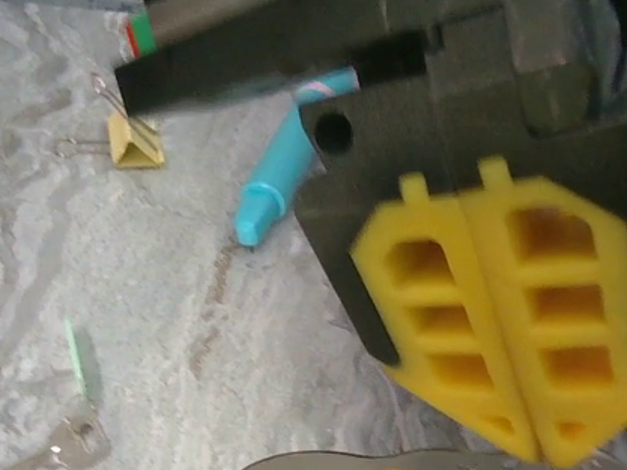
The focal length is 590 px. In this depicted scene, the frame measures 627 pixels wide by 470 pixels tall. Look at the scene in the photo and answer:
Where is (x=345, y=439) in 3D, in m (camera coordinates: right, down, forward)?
(0.016, 0.106, 0.297)

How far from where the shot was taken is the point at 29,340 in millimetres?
298

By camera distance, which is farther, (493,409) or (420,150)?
(493,409)

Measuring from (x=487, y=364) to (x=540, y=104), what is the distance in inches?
1.76

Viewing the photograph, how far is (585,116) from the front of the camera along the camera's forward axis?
0.06m

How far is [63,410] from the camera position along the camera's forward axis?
0.27 meters

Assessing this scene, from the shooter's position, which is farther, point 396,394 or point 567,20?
point 396,394

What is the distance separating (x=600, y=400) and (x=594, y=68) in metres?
0.05

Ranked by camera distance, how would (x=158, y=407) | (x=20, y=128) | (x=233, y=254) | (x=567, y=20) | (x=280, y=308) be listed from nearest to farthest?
(x=567, y=20), (x=158, y=407), (x=280, y=308), (x=233, y=254), (x=20, y=128)

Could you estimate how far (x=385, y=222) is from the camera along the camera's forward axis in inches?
3.26

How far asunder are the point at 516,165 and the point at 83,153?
1.291ft

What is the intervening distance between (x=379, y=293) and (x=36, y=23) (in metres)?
0.54

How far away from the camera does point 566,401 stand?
9.0 cm

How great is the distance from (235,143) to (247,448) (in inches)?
10.16

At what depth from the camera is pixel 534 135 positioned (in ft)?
0.22

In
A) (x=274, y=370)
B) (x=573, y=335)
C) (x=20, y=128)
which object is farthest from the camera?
(x=20, y=128)

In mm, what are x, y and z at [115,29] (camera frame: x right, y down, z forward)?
(-181, -187, 556)

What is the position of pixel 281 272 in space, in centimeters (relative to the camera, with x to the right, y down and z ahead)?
(-2.0, 2.4, 37.6)

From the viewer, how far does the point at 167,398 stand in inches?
11.47

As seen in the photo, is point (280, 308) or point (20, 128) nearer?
point (280, 308)

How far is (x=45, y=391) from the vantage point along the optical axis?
0.917 feet

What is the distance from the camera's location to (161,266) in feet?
1.17

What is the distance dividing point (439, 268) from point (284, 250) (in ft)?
1.00
